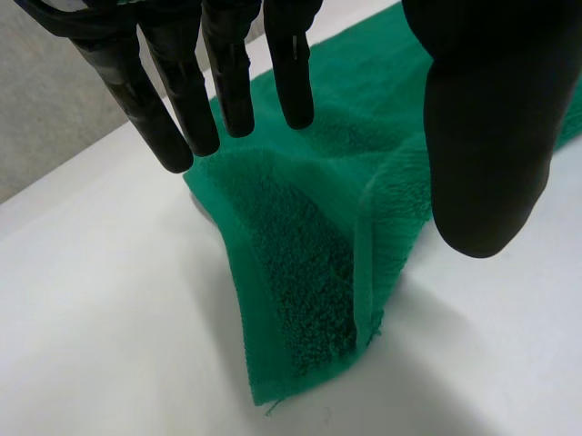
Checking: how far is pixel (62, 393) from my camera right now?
21.7 cm
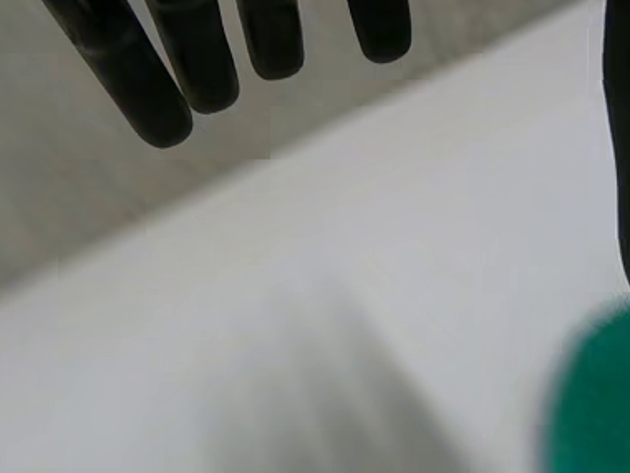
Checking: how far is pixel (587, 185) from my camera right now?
39.3 cm
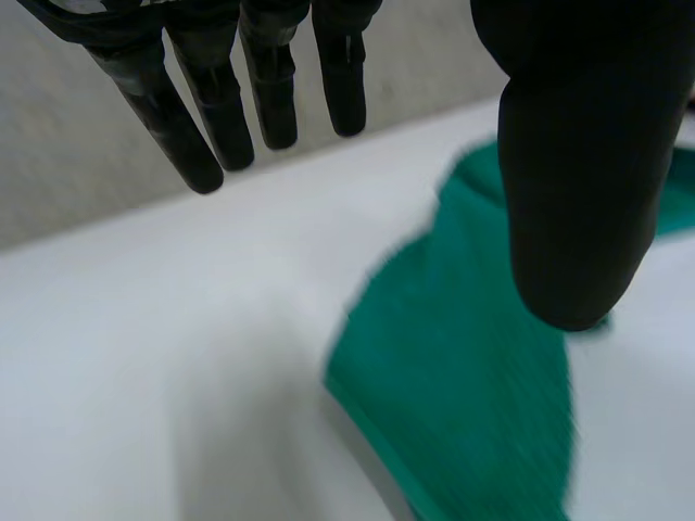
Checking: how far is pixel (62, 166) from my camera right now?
58.5 cm
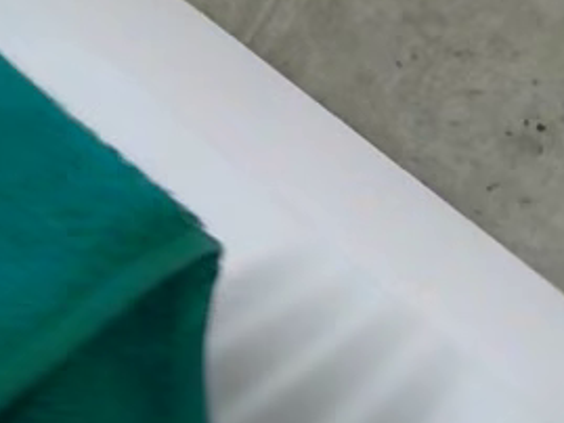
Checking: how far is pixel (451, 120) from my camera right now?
54.8 cm
